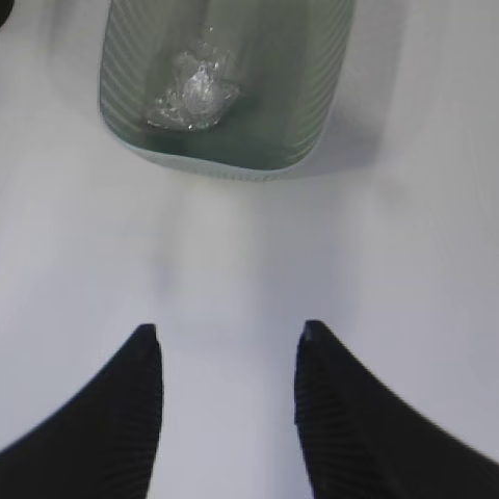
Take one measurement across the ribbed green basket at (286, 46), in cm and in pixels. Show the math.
Actual size ≈ 15.5 cm
Edge pixels: (100, 89), (335, 89)
Size in the image = 335 − 100 = 235 px
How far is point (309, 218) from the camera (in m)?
0.410
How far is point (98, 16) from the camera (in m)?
0.428
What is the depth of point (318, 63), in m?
0.402
